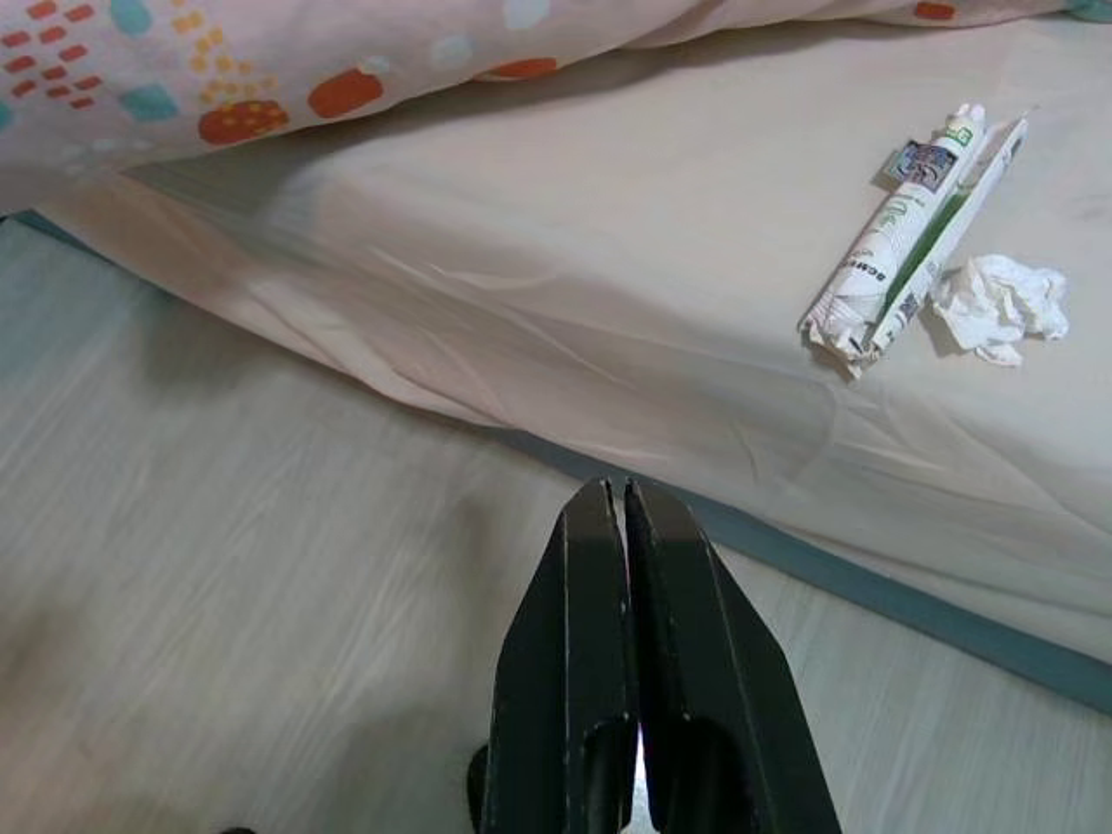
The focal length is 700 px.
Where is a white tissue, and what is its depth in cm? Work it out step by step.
Location: (998, 303)
Endpoints: (958, 340), (1054, 271)
Size in pixels = sqrt((1054 - 958)**2 + (340 - 271)**2) = 118 px
Real size ~ 4.7 cm
Distance from the camera = focal length * real size / size in pixels = 700 * 4.7 / 118 = 27.9 cm
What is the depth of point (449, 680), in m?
0.657
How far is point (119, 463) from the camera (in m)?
0.752
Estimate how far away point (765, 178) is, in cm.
31.0
